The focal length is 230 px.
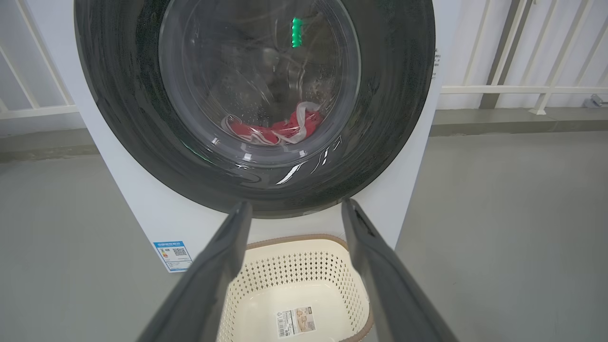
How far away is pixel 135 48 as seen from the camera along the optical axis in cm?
29.7

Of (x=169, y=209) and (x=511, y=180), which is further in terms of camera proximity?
(x=511, y=180)

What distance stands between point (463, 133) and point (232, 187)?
1237 millimetres

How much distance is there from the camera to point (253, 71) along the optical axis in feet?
1.307

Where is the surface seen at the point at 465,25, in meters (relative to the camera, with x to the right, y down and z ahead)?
(0.750, -0.649, 1.021)

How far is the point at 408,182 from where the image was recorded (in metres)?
0.459

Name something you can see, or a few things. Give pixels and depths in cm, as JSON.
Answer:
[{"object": "blue sticker", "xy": [173, 255], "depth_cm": 51.9}]

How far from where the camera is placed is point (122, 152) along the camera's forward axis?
0.376 meters

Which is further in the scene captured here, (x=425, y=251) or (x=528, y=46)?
(x=528, y=46)

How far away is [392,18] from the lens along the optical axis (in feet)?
0.928

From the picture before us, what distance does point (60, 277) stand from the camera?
0.559 meters

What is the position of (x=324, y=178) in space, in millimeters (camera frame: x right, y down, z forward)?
(37, 21, 394)

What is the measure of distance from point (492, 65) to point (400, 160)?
1.142 meters

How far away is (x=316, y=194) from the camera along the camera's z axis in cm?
40.5

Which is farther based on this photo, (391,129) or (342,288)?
(342,288)

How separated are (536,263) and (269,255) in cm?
66.5

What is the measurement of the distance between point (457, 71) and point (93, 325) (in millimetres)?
1642

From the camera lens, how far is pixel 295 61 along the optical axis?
15.25 inches
